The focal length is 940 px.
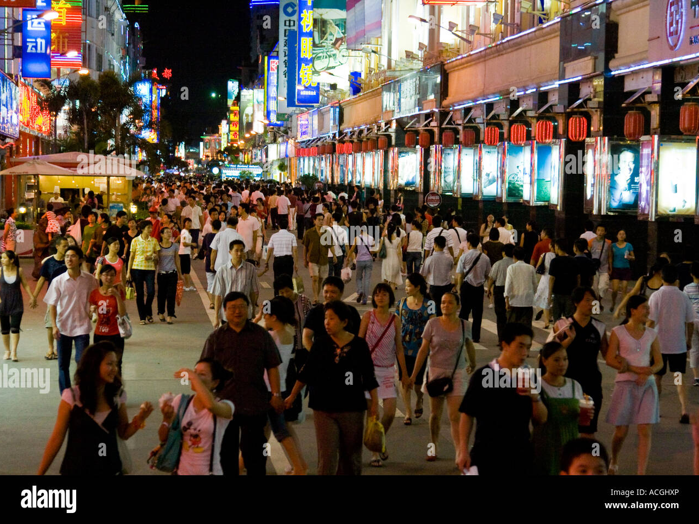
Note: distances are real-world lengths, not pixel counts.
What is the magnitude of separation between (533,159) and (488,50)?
19.1 ft

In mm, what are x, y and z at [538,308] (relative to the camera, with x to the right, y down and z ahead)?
(3163, 775, 15749)

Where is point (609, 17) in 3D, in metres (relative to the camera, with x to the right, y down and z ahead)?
(5.30, -4.99, 19.20)

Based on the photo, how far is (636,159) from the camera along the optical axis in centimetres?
1870

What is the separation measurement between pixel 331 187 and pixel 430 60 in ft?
75.8

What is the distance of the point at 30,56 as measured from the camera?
32316 mm

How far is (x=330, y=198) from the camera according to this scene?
1346 inches

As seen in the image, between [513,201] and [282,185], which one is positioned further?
[282,185]

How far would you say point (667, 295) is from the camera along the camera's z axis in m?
9.19

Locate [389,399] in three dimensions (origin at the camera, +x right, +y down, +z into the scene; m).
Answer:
(0.32, 1.11, 7.58)

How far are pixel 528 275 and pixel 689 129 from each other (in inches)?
212

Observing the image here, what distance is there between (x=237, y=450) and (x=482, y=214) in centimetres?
2285

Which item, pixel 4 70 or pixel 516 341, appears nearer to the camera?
pixel 516 341

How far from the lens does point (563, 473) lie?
468 cm

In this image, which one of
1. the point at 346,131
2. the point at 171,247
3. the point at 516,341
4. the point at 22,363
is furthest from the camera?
the point at 346,131

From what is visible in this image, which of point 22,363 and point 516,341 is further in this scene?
point 22,363

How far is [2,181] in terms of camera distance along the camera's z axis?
121 ft

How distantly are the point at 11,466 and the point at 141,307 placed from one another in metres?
7.60

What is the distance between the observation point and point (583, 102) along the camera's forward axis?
19905 millimetres

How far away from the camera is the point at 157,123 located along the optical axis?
54.5 meters

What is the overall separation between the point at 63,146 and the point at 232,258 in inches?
1615

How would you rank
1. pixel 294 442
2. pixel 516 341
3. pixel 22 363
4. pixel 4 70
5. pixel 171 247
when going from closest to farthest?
pixel 516 341
pixel 294 442
pixel 22 363
pixel 171 247
pixel 4 70

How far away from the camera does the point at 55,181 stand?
121 ft
